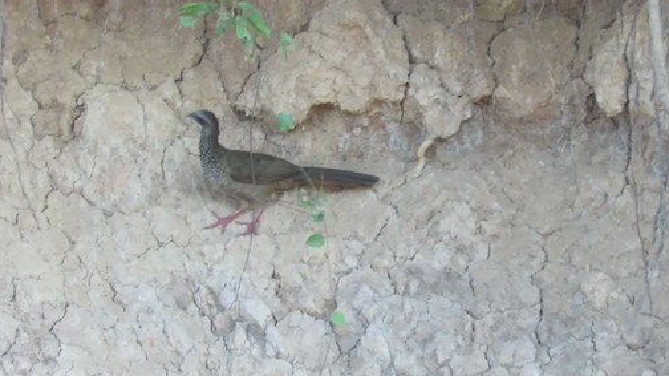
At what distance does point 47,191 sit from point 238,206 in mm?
808

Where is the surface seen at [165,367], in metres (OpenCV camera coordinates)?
(-0.66, 0.70, 4.66)

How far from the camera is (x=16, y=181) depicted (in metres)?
4.98

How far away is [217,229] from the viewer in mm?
5083

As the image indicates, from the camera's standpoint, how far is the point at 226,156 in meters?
5.05

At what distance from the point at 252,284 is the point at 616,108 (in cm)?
162

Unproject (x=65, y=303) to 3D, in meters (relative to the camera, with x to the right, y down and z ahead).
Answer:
(-1.06, 0.46, 4.75)

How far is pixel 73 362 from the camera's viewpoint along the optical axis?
15.0ft

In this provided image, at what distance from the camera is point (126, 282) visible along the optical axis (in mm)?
4857

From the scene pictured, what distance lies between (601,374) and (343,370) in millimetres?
979

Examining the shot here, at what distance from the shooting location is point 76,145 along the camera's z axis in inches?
201

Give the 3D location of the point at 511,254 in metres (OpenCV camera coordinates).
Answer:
(0.72, 0.27, 4.84)

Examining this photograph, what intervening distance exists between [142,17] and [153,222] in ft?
2.97

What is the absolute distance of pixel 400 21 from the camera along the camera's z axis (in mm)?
5082

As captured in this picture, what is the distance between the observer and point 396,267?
16.0 feet

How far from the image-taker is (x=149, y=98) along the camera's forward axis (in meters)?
5.19

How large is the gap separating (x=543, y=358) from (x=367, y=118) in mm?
1328

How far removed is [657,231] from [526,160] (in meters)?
0.69
